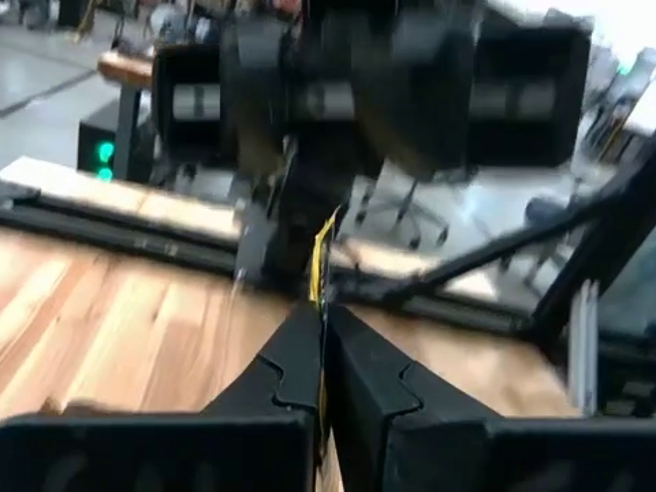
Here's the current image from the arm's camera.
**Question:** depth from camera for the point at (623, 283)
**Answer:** about 69.9 centimeters

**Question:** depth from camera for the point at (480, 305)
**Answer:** about 64.1 centimeters

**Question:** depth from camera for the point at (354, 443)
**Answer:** about 7.7 centimeters

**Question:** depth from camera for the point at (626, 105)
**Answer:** about 411.2 centimeters

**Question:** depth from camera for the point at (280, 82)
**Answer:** about 18.7 centimeters

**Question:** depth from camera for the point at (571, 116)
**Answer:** about 18.7 centimeters

